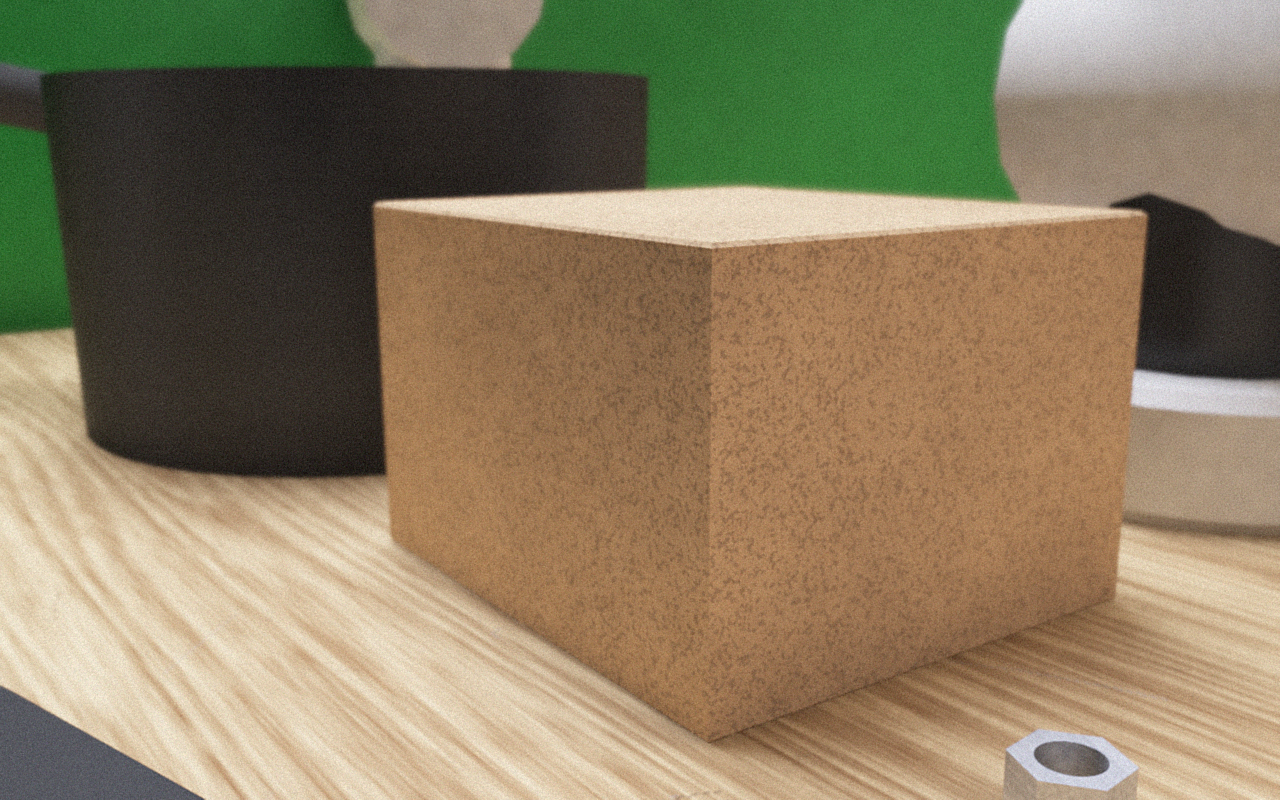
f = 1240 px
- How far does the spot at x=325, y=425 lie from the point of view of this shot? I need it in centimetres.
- 35.5cm
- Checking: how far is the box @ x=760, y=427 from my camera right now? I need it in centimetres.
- 19.8cm
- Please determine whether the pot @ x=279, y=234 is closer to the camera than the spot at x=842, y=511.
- no
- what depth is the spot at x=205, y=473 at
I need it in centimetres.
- 36.4cm
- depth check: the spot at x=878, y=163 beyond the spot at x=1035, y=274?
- yes
